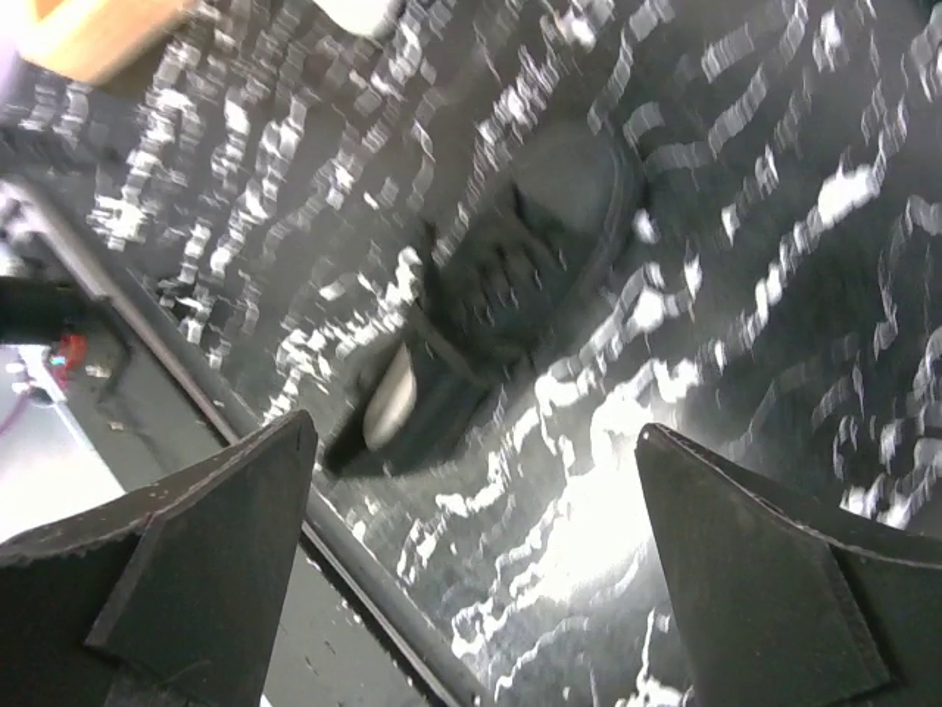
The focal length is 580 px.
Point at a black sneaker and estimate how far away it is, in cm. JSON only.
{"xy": [540, 246], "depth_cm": 30.2}
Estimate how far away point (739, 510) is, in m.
0.091
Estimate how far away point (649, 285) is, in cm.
32.9
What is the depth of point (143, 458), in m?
0.514
